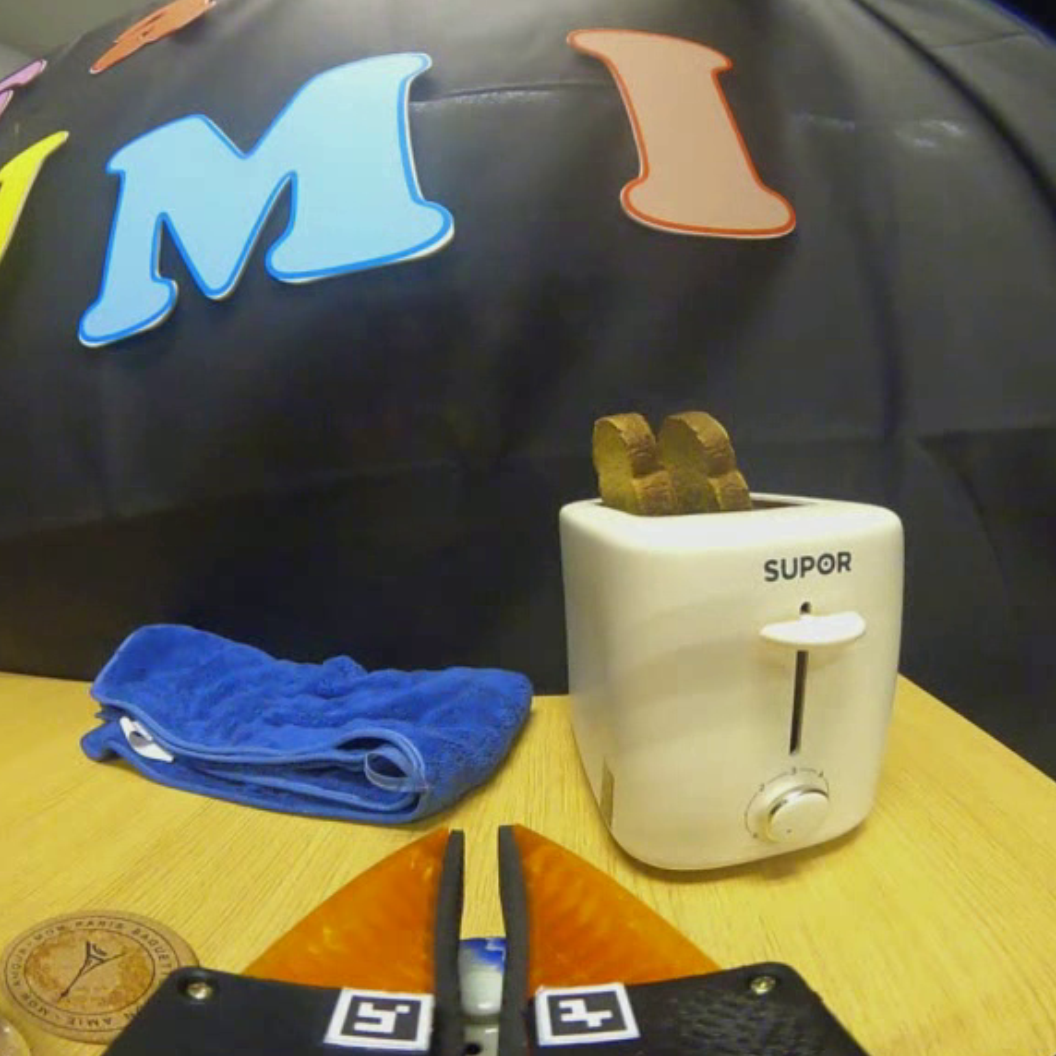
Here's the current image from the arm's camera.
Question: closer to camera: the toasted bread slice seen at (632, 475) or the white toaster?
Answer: The white toaster

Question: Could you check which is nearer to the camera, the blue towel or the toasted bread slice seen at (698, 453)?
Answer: The toasted bread slice

